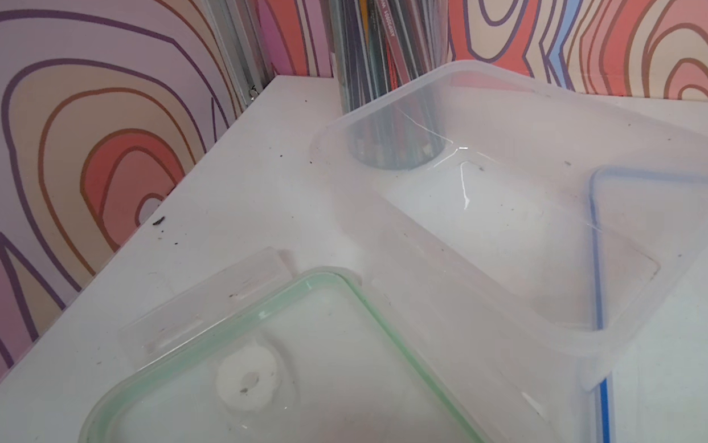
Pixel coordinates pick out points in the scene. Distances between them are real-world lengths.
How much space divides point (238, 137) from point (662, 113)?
386mm

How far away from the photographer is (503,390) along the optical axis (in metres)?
0.169

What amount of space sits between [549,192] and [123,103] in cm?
33.8

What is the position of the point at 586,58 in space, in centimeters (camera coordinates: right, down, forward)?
(23.8, -15.7, 36.5)

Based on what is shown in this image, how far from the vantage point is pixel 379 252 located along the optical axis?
0.815ft

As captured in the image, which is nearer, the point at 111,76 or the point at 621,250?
the point at 621,250

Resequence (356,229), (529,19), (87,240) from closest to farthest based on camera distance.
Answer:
(356,229) < (87,240) < (529,19)

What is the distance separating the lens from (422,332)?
20.1 cm

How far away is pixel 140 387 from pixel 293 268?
0.095 meters

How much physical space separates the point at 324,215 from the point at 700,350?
240mm

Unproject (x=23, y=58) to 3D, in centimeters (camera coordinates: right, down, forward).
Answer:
(-19.6, -9.1, 28.8)

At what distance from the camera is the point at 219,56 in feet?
1.487

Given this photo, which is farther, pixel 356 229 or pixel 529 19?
pixel 529 19

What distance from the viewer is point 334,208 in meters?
0.287

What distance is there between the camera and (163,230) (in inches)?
11.73

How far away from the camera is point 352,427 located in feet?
0.570

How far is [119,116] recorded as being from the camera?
13.83 inches
